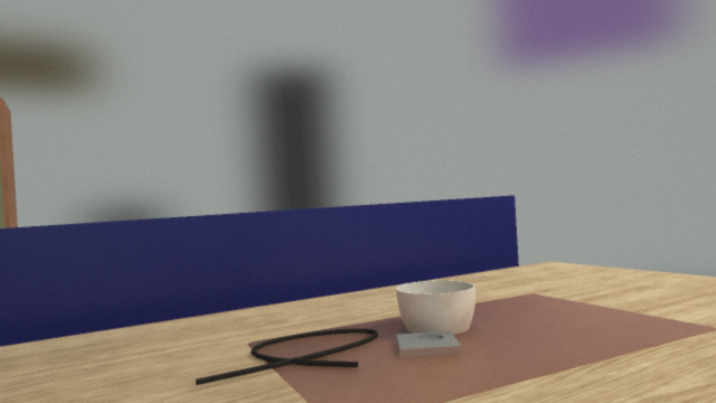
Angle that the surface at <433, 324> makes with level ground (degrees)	74
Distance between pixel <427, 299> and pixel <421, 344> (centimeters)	7
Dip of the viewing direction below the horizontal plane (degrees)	0
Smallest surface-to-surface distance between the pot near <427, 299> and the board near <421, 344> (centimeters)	1
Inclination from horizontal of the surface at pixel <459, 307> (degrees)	83
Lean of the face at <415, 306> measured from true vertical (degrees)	5
